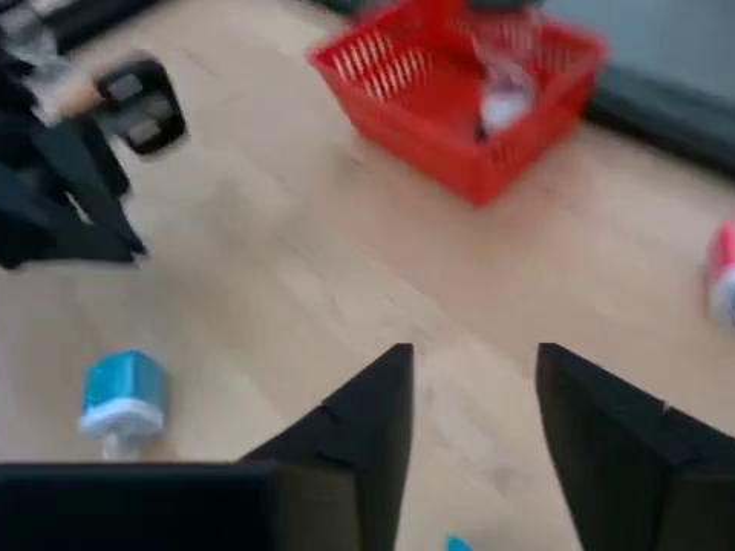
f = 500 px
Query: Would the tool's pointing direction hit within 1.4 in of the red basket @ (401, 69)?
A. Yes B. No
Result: B
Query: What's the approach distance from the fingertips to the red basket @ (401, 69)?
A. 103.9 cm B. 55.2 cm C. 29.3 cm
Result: C
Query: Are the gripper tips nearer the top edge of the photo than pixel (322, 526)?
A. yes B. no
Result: A
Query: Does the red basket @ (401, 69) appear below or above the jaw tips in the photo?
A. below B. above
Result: B
